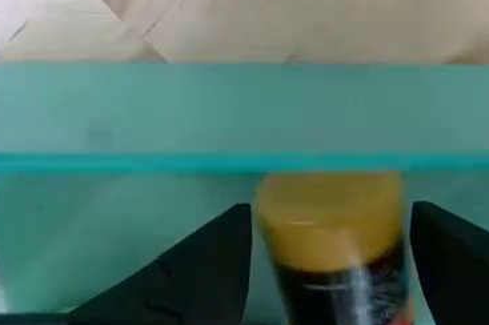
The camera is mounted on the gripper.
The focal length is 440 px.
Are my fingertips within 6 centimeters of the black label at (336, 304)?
yes
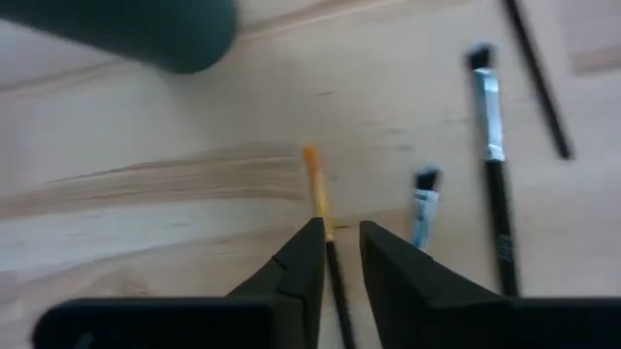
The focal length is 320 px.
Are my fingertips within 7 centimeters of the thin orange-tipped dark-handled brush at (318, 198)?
yes
